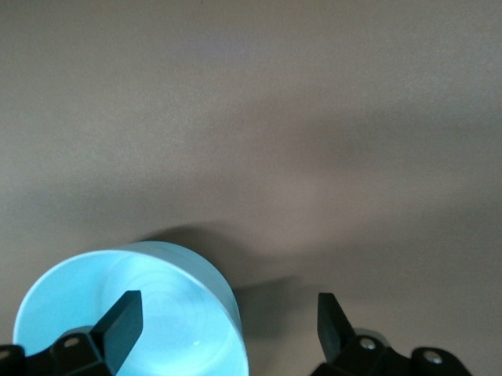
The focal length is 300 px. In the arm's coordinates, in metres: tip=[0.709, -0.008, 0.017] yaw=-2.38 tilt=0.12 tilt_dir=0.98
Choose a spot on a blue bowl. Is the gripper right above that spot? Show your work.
Blue bowl: at (190, 337)
Spot straight below the gripper: (233, 299)
Error right in the picture ≈ -0.030 m
Error up in the picture ≈ -0.035 m
Picture right, in the arm's axes = (cos(yaw), sin(yaw)) = (cos(-2.38), sin(-2.38)) = (-0.724, -0.690)
Picture up, in the arm's axes = (-sin(yaw), cos(yaw)) = (0.690, -0.724)
Move = error right · picture right + error up · picture up = -0.030 · (-0.724, -0.690) + (-0.035) · (0.690, -0.724) = (-0.002, 0.046) m
Target = tip + move = (0.709, -0.008) + (-0.002, 0.046) = (0.707, 0.038) m
Distance to move = √((-0.002)² + 0.046²) = 0.046 m
Lined up (within 0.02 m)? 0.046 ≥ 0.02, so no
